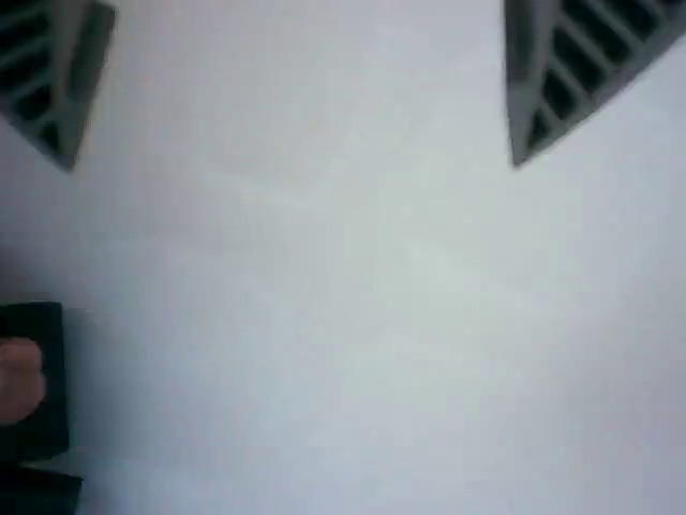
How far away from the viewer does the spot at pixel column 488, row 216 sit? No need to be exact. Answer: 251 mm
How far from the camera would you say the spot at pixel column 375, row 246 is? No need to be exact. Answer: 242 mm
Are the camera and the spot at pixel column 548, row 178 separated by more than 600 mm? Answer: No
